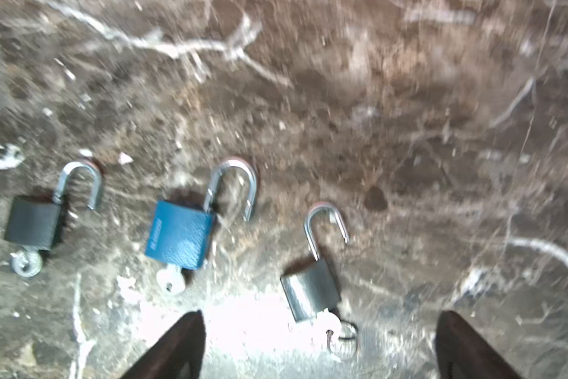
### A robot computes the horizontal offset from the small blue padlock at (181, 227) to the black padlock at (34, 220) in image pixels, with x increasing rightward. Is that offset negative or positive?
Negative.

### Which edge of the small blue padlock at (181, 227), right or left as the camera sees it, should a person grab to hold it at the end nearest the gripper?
Right.

